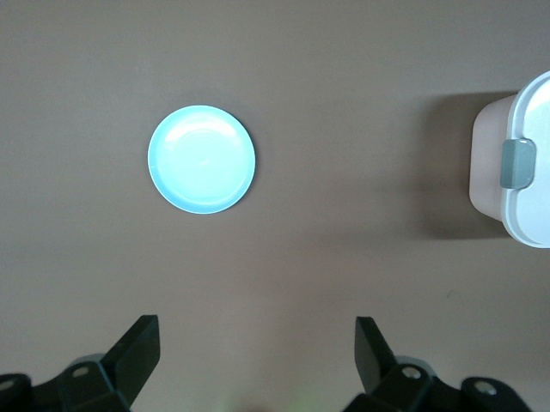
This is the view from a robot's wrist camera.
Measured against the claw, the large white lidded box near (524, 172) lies right.
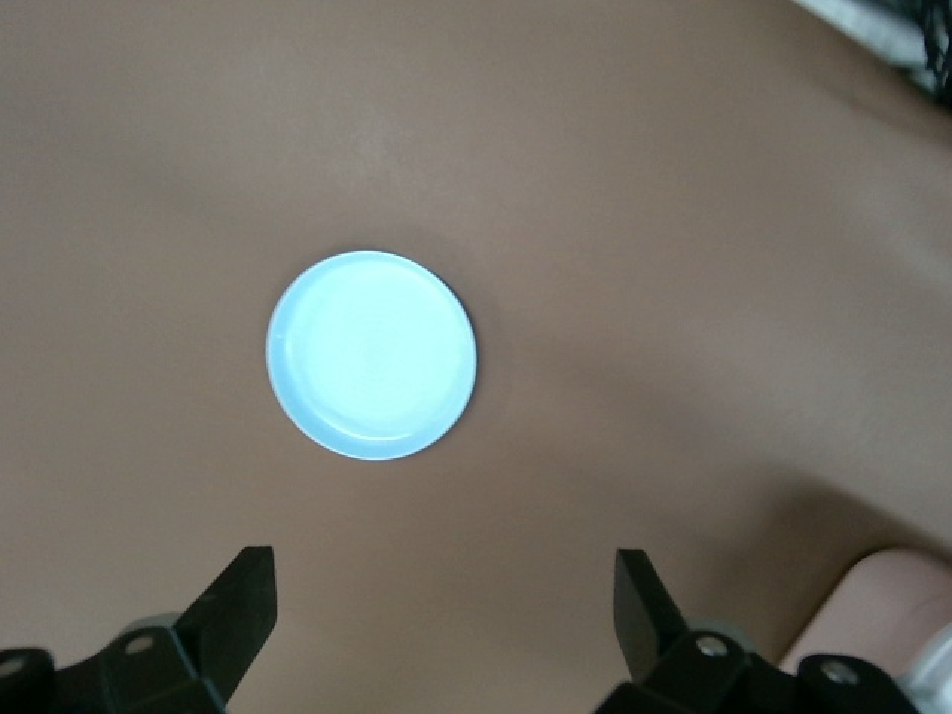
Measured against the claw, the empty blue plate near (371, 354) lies left.
